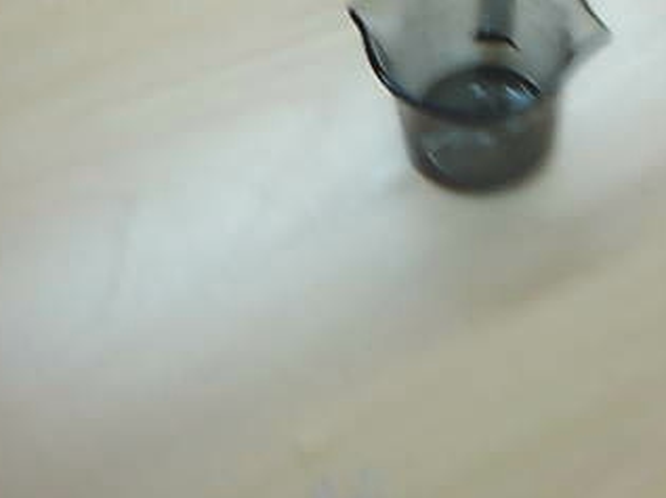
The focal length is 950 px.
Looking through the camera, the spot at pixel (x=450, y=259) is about 0.288 m away.
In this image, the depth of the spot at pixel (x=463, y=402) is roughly 0.274 m.
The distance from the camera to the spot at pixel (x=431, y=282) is 0.287 m.
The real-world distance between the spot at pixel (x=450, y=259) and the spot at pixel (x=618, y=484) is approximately 0.079 m.
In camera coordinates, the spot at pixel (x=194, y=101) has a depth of 0.319 m.
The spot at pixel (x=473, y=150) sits 0.260 m from the camera.
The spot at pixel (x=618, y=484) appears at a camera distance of 0.261 m.
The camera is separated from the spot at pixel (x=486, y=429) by 0.271 m.
